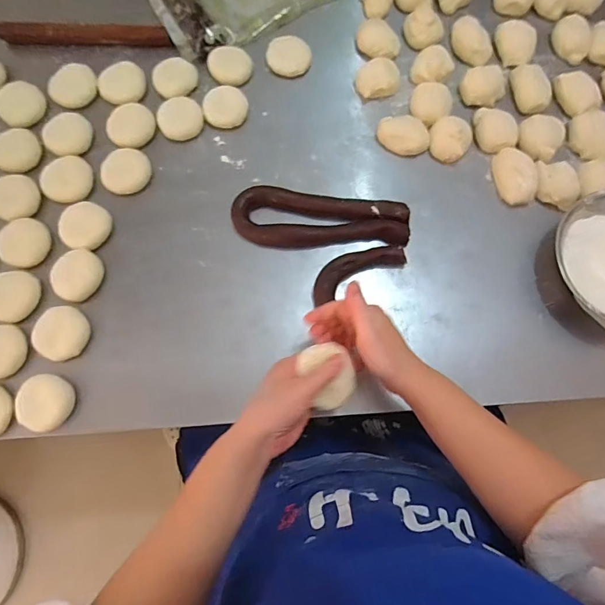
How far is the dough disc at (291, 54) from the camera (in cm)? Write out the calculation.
Endpoints: (265, 56), (312, 56)
Physical size ≈ 7.4 cm
Size in the image = 312 − 265 = 47 px
Focal length ≈ 420 px
Distance = focal length × physical size / size in the image = 420 × 7.4 / 47 = 66.1 cm
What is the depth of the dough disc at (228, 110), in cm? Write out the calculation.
Endpoints: (202, 107), (248, 107)
Physical size ≈ 7.1 cm
Size in the image = 248 − 202 = 46 px
Distance = focal length × physical size / size in the image = 420 × 7.1 / 46 = 64.8 cm
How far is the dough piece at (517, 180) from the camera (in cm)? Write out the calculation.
Endpoints: (513, 147), (513, 206)
Physical size ≈ 8.4 cm
Size in the image = 206 − 147 = 59 px
Distance = focal length × physical size / size in the image = 420 × 8.4 / 59 = 59.8 cm
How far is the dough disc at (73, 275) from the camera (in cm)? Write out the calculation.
Endpoints: (49, 275), (104, 275)
Physical size ≈ 7.4 cm
Size in the image = 104 − 49 = 55 px
Distance = focal length × physical size / size in the image = 420 × 7.4 / 55 = 56.5 cm
